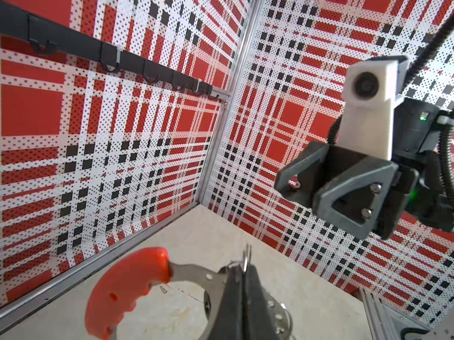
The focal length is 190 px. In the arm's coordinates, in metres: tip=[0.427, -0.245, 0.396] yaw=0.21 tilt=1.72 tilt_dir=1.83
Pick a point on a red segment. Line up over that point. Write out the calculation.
Red segment: pixel (25, 102)
Spot straight below the gripper: (241, 278)
Error right in the picture ~ -0.319 m
Error up in the picture ~ 0.218 m
Picture right, in the arm's axes = (cos(yaw), sin(yaw)) = (cos(0.21), sin(0.21)) = (0.978, 0.208)
Picture up, in the arm's axes = (-sin(yaw), cos(yaw)) = (-0.208, 0.978)
Move = error right * picture right + error up * picture up = -0.319 * (0.978, 0.208) + 0.218 * (-0.208, 0.978) = (-0.357, 0.147) m
Target = tip + move = (0.427, -0.245) + (-0.357, 0.147) = (0.070, -0.098) m
Distance to move = sqrt((-0.357)**2 + 0.147**2) = 0.386 m
Lined up before the move (within 0.02 m)? 0.386 >= 0.02, so no
